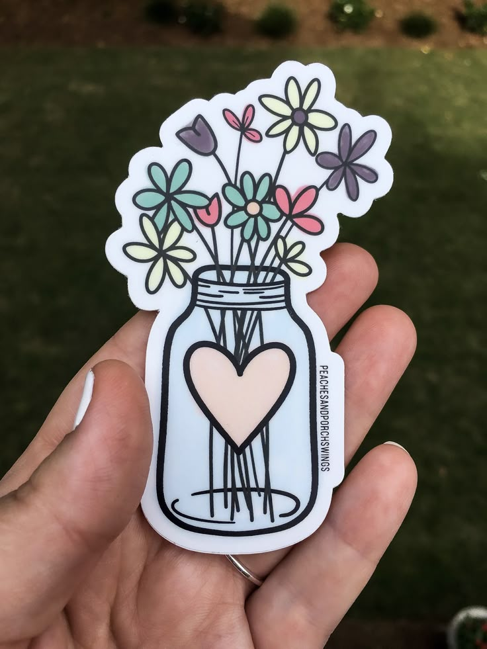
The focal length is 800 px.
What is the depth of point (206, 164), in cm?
16.8
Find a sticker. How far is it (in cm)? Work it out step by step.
Position in the image: (245, 303)
Opposite edges: (225, 551), (262, 81)
Span in pixels = √((262 − 225)² + (551 − 81)²) = 471 px
Physical span ≈ 9.7 cm
Distance from the camera = focal length × physical span / span in pixels = 800 × 9.7 / 471 = 16.5 cm
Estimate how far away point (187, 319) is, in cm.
16.3
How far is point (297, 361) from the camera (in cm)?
16.3
